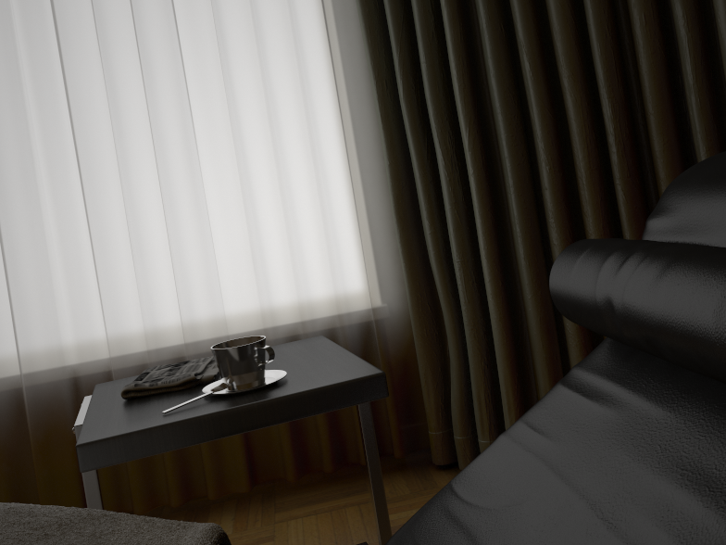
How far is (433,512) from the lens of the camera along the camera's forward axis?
3.77 feet

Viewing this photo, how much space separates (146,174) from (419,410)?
3.48 ft

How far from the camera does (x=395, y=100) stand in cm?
231

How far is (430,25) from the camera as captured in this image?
2143mm

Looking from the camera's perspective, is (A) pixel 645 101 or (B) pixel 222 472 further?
(B) pixel 222 472

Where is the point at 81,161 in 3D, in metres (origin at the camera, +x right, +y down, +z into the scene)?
(-0.79, -0.31, 2.32)

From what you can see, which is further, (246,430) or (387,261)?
(387,261)

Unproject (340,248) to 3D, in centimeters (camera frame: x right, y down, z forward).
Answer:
(-7, -7, 243)

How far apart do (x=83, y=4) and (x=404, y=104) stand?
38.0 inches

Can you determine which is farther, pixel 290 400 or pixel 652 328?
pixel 290 400

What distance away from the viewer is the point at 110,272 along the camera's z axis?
2360mm

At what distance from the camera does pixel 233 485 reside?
8.02 ft

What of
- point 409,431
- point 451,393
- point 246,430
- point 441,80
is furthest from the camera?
point 409,431

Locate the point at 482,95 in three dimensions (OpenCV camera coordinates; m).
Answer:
(0.32, -0.47, 2.14)

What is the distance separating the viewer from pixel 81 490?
2405 mm

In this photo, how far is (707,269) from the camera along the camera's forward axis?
788 millimetres

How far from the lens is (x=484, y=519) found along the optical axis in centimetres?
104

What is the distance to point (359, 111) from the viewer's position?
7.89ft

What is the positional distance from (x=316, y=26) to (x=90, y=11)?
25.4 inches

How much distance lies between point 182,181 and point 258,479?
90 centimetres

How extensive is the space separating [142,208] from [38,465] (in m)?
0.75

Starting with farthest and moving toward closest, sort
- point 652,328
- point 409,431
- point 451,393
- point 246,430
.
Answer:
1. point 409,431
2. point 451,393
3. point 246,430
4. point 652,328

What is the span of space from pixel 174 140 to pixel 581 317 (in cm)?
157
